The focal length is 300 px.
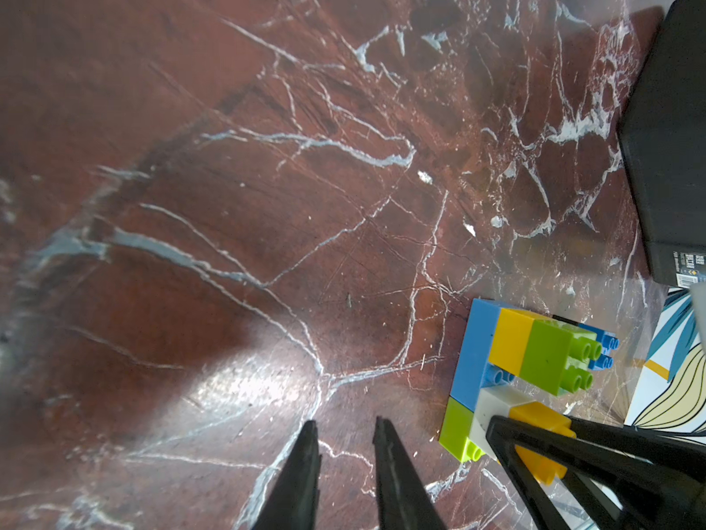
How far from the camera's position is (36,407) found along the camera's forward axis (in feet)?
0.263

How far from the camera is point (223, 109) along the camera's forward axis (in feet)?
0.305

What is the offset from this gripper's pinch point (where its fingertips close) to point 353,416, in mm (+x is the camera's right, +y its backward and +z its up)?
(3, -56, -22)

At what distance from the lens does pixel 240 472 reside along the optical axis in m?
0.121

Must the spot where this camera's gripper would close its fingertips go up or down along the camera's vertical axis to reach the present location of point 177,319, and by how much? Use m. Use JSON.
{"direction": "up", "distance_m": 0.033}

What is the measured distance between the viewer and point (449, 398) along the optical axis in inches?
7.81

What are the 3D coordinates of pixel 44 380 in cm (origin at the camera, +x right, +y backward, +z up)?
(-8.6, -8.0, -3.0)

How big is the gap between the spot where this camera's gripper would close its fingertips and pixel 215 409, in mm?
51

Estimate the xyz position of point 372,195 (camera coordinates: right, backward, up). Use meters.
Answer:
(0.008, -0.133, 0.029)

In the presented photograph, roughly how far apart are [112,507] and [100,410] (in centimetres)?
3.4

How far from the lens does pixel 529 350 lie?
168 millimetres

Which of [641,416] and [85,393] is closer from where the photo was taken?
[85,393]

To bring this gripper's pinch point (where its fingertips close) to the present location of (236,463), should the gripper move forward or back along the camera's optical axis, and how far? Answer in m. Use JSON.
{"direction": "forward", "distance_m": 0.023}

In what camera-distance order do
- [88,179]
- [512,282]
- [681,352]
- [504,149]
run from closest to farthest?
1. [88,179]
2. [504,149]
3. [512,282]
4. [681,352]

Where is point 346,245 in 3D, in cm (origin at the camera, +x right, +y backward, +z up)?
(-0.3, -13.0, 0.8)

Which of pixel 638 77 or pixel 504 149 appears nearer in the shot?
pixel 504 149

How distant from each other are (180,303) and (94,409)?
0.123 feet

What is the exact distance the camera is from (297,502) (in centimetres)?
6.3

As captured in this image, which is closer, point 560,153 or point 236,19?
point 236,19

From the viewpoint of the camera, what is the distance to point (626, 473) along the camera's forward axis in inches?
4.57

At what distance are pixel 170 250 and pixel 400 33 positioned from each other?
12.2 centimetres

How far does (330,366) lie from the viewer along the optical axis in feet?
0.450

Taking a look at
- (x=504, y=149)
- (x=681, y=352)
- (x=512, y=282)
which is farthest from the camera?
(x=681, y=352)

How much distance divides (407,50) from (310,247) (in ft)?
0.300

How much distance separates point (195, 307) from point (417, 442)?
16.0cm

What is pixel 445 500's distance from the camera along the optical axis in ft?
0.739

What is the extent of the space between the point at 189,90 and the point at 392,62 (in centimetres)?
8.3
